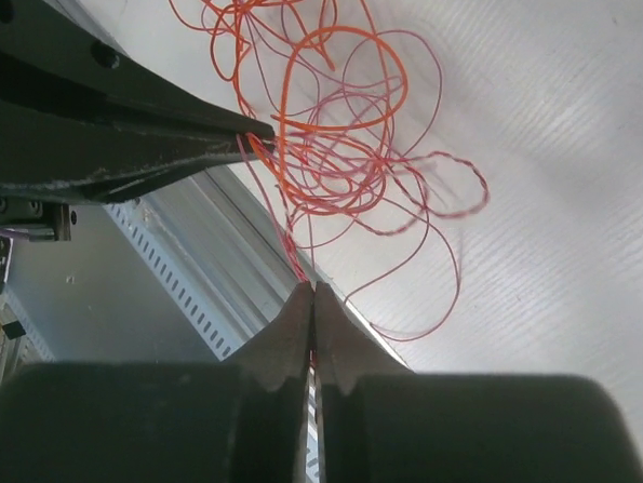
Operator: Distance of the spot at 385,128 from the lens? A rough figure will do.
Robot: approx. 27 cm
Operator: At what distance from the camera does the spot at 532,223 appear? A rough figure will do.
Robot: approx. 24 cm
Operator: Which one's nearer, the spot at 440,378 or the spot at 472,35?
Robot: the spot at 440,378
